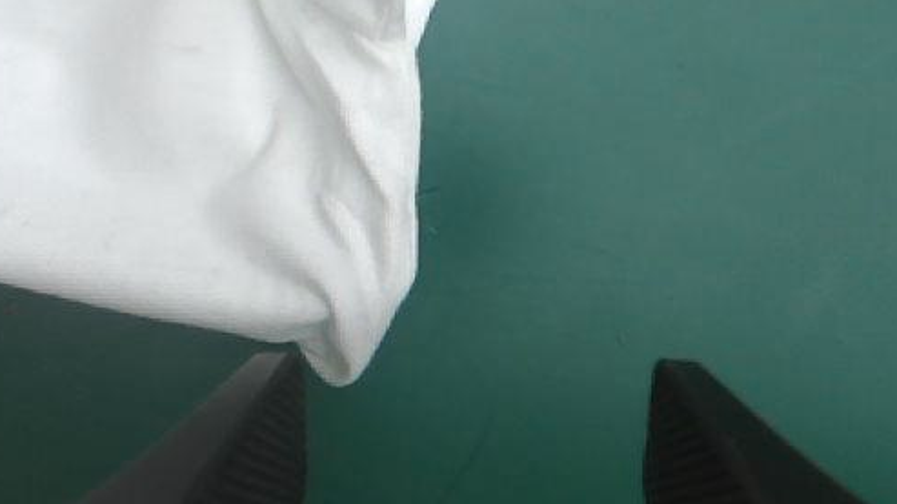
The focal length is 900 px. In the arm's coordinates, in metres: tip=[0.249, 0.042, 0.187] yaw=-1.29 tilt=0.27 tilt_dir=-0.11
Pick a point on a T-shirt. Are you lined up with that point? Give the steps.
T-shirt: pixel (122, 64)
Where the gripper would land: (426, 265)
Offset right in the image ≈ -0.069 m
Offset up in the image ≈ 0.048 m
Image right, in the arm's axes = (cos(yaw), sin(yaw)) = (cos(-1.29), sin(-1.29)) = (0.277, -0.961)
Image up, in the arm's axes = (-sin(yaw), cos(yaw)) = (0.961, 0.277)
Move = offset right × image right + offset up × image up = -0.069 × (0.277, -0.961) + 0.048 × (0.961, 0.277) = (0.027, 0.080) m
New position = tip + move = (0.249, 0.042) + (0.027, 0.080) = (0.276, 0.122) m
Distance to move = √(0.027² + 0.080²) = 0.084 m
Lined up (within 0.02 m)? 0.084 ≥ 0.02, so no
